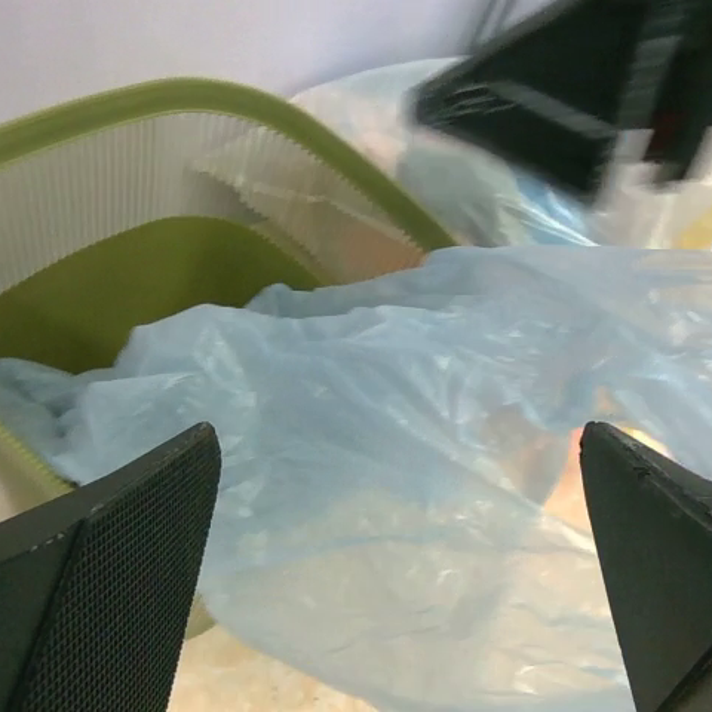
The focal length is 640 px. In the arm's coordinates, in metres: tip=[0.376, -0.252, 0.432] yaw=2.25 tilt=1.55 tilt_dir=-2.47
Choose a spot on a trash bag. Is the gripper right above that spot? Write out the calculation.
Trash bag: at (396, 392)
Spot straight below the gripper: (312, 579)
Offset right in the picture ≈ 0.016 m
Offset up in the picture ≈ 0.053 m
Picture right, in the arm's axes = (cos(yaw), sin(yaw)) = (cos(2.25), sin(2.25)) = (-0.628, 0.778)
Picture up, in the arm's axes = (-sin(yaw), cos(yaw)) = (-0.778, -0.628)
Move = offset right × picture right + offset up × picture up = 0.016 × (-0.628, 0.778) + 0.053 × (-0.778, -0.628) = (-0.051, -0.021) m
Goal = tip + move = (0.376, -0.252) + (-0.051, -0.021) = (0.325, -0.273) m
Length of the move = √((-0.051)² + (-0.021)²) = 0.055 m
Lined up (within 0.02 m)? 0.055 ≥ 0.02, so no
